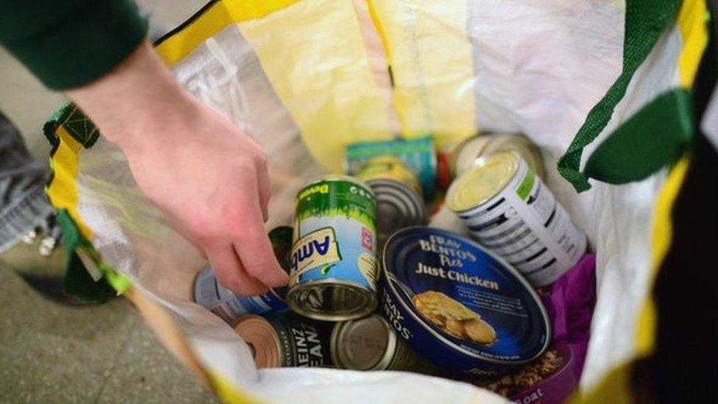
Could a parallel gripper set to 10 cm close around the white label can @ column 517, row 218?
yes

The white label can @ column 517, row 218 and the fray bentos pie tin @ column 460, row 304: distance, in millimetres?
About 83 mm.

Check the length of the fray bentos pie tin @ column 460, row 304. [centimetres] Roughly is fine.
About 14 cm.

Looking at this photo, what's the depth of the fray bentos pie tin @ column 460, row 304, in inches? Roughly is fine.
Depth: 30 in.

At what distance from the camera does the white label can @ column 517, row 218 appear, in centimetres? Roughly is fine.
Close to 79 cm.

